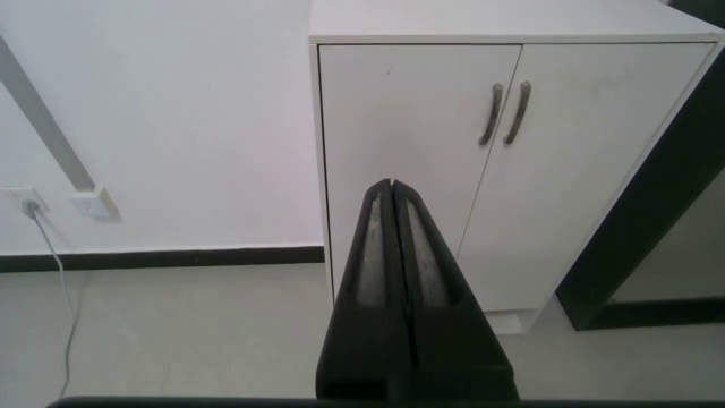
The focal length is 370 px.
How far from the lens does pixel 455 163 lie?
0.557 metres

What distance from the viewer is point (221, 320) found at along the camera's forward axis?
0.999 meters

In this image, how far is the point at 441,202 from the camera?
61.2 centimetres

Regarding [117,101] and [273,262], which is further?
[273,262]

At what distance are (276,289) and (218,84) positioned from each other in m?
0.584

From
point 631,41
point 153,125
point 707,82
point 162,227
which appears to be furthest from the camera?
point 162,227

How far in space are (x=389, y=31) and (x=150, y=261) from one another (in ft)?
3.246

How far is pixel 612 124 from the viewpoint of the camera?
0.529 m

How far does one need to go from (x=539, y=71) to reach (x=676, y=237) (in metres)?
0.535

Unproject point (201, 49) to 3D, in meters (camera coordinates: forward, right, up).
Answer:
(0.687, -0.297, 0.295)

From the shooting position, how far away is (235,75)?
0.721 metres

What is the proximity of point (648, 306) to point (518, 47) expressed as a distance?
0.893 m

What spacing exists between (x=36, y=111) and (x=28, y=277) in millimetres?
609

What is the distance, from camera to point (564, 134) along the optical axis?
0.536 m

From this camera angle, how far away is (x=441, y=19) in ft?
1.452

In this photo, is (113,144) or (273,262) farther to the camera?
(273,262)

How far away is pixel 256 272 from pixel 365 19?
842 millimetres

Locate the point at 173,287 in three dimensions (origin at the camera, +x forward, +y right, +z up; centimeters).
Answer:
(106.0, -53.7, -22.7)

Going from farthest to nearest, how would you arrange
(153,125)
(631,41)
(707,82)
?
(153,125) > (707,82) > (631,41)

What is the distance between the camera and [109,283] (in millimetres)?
1063

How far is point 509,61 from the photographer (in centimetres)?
45.2

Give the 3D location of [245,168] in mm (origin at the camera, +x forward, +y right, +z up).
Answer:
(877, -274, 94)

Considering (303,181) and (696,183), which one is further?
(303,181)
